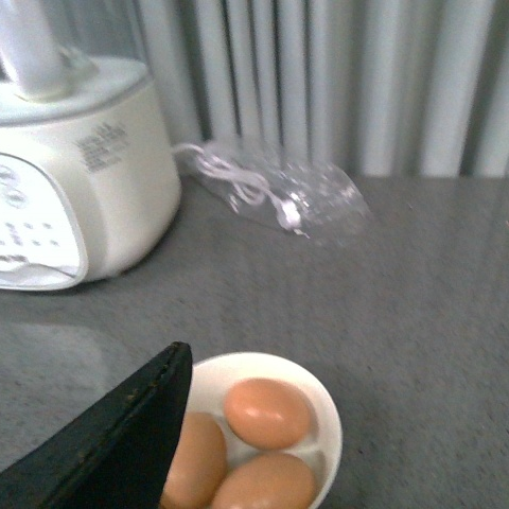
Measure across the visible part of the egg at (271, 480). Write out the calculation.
Physical size ~ 4.7 cm
Edges: (226, 480), (314, 480)
Size in the image = 314 - 226 = 88 px
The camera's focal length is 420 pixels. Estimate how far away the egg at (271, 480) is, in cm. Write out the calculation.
Distance = focal length * physical size / size in the image = 420 * 4.7 / 88 = 22.4 cm
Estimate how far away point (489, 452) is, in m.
0.28
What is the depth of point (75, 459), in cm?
6.3
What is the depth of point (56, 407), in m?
0.30
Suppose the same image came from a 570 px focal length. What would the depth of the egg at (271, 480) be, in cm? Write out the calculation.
Distance = focal length * physical size / size in the image = 570 * 4.7 / 88 = 30.4 cm
